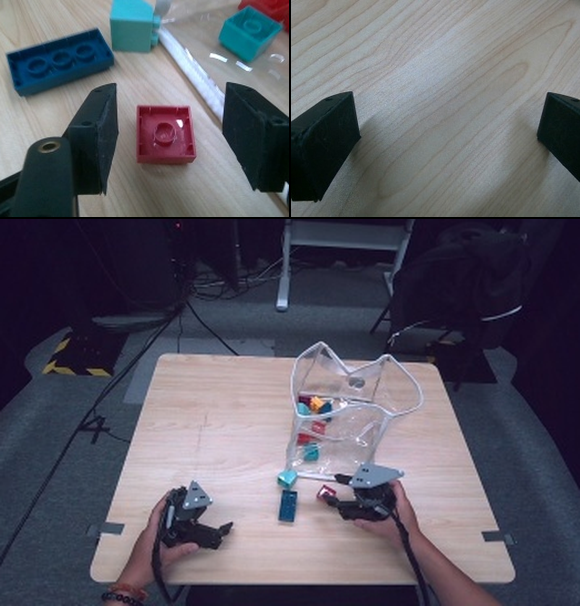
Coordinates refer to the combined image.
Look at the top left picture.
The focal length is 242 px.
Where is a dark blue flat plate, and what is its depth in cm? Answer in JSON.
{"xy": [60, 60], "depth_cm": 16.6}
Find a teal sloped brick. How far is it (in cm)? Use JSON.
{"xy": [132, 22], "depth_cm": 16.2}
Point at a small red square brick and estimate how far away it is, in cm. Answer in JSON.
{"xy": [166, 134], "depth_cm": 14.1}
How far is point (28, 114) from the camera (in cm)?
14.9
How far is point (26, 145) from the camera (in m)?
0.137
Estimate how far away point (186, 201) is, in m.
0.126
